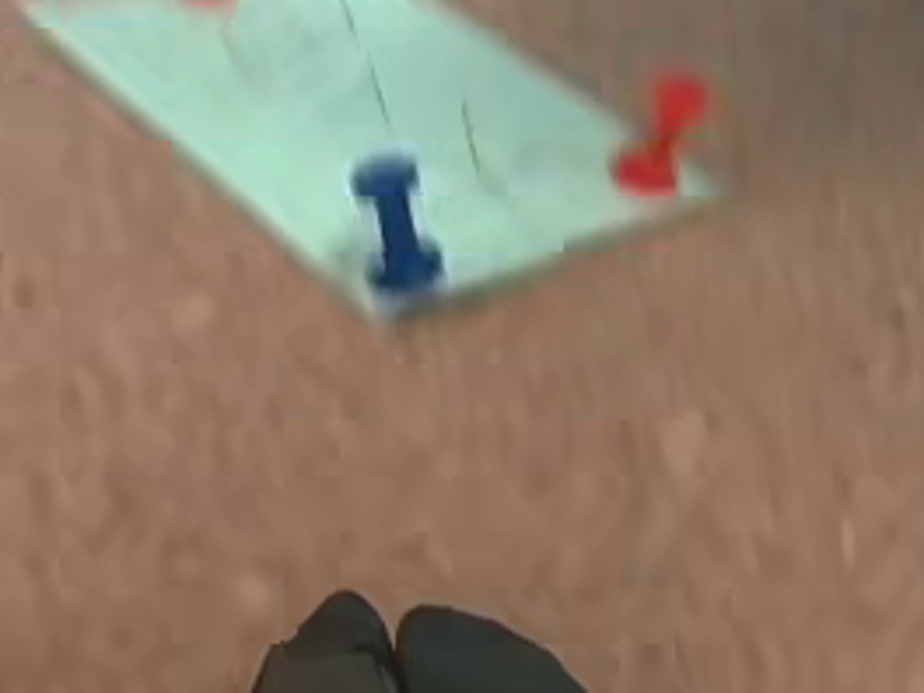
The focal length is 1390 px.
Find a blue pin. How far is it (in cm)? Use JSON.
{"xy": [393, 222], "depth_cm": 13.7}
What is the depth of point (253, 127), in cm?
16.0
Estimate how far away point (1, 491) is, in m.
0.119
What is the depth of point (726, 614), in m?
0.115
